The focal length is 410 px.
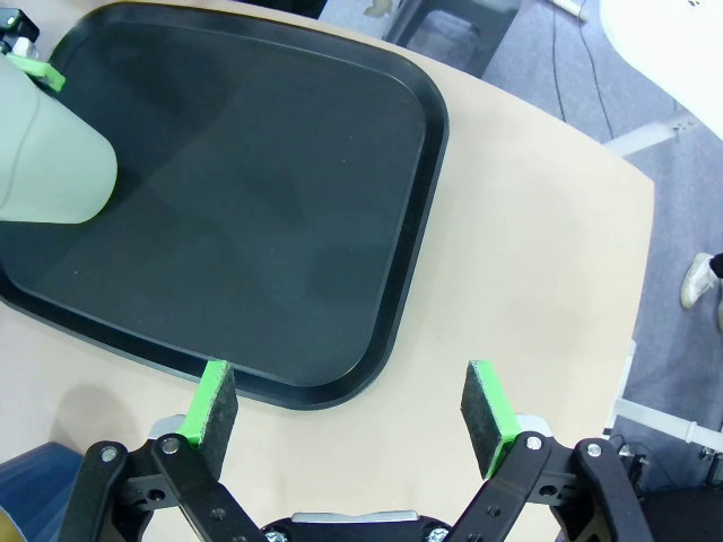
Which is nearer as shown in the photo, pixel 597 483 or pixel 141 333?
pixel 597 483

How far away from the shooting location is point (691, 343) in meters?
1.364

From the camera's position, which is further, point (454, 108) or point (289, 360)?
point (454, 108)

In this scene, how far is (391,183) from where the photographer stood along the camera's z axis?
28.6 centimetres

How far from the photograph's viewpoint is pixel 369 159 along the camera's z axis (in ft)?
0.931

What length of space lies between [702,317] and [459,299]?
71.64 inches

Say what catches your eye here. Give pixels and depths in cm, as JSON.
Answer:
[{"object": "tumbler", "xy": [50, 158], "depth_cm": 16.9}]

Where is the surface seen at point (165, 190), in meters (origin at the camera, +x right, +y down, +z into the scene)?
(-0.140, -0.064, 0.263)

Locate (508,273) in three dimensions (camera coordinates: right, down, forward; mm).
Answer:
(113, -5, 303)

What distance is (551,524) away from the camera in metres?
0.308

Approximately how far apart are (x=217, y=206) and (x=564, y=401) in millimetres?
317

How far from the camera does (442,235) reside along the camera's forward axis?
296 mm

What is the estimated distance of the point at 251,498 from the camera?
27.1 centimetres

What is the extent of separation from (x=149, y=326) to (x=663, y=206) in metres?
1.805

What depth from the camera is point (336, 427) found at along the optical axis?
11.09 inches

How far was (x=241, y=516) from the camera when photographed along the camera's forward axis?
0.073m

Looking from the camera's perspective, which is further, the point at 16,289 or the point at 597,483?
the point at 16,289

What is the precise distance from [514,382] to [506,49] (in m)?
1.394
